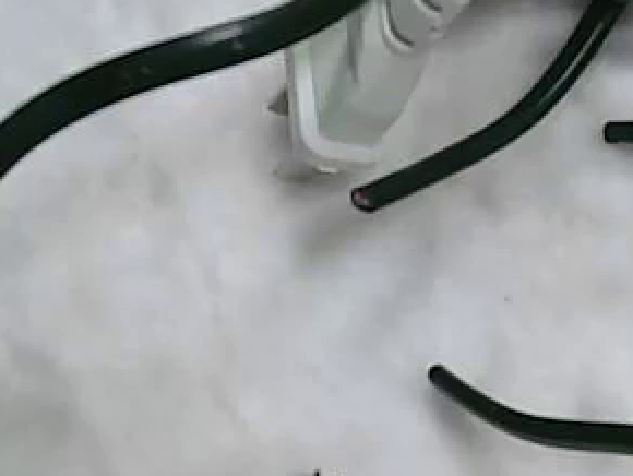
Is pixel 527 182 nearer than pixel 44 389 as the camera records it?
Yes

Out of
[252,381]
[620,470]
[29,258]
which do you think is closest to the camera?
[620,470]

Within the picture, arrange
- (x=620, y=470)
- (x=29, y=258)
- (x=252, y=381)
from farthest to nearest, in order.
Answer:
1. (x=29, y=258)
2. (x=252, y=381)
3. (x=620, y=470)

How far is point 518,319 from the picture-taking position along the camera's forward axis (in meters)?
0.146

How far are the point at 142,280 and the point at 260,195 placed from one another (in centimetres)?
2.5

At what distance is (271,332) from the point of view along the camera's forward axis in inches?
6.28

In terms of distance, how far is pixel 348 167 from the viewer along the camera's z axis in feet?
0.514

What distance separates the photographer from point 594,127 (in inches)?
5.91

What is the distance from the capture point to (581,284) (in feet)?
0.473

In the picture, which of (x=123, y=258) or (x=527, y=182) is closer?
(x=527, y=182)

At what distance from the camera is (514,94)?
15.6 cm

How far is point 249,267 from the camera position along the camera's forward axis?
164 mm

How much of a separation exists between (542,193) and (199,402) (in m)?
0.064

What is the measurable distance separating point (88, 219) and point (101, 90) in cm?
5.4

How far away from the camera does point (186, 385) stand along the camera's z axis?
0.162 meters

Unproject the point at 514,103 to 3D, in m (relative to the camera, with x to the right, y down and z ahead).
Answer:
(0.030, -0.020, 0.150)

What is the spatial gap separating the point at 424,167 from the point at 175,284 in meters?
0.048

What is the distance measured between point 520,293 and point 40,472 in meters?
0.086

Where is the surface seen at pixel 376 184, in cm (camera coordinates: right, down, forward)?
(0.9, -0.8, 15.3)

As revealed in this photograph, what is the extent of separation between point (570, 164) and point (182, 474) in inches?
3.09

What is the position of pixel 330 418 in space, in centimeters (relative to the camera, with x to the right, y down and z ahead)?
(0.2, 2.8, 15.2)

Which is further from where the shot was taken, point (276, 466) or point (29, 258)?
point (29, 258)

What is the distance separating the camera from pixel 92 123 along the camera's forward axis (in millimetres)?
183
